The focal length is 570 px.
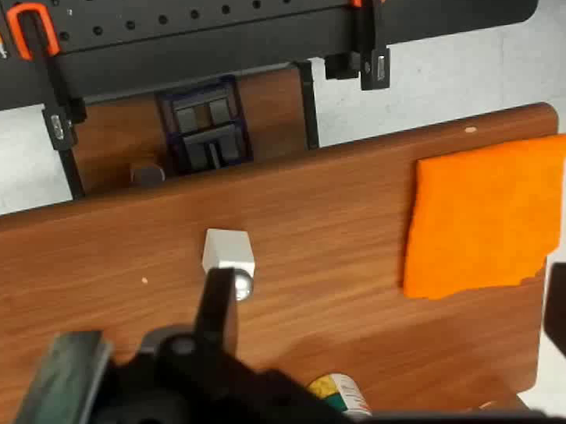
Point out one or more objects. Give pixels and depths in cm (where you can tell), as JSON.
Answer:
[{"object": "white salt shaker", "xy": [227, 249], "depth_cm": 46.8}, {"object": "metal food can", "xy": [339, 394]}]

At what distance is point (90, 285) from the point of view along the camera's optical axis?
48.7cm

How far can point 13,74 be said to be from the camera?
1.484 feet

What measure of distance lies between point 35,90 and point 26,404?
0.417 metres

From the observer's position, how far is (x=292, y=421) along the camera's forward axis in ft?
0.278

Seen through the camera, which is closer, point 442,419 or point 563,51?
point 442,419

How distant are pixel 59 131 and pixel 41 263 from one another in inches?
4.40

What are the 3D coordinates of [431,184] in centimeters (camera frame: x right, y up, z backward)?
(13.7, 2.5, -52.6)

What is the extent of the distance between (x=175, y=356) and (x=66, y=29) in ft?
1.294

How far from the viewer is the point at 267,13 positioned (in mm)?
467

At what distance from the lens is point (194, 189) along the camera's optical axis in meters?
0.481

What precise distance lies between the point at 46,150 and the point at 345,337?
32.01 inches

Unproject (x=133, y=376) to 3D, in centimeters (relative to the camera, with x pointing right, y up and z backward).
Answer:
(-2.9, -3.2, -11.1)

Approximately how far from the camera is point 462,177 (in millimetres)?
533

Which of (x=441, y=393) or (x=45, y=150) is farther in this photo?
(x=45, y=150)

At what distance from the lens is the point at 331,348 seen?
581 mm

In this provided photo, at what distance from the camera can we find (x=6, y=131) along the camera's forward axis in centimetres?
110.9
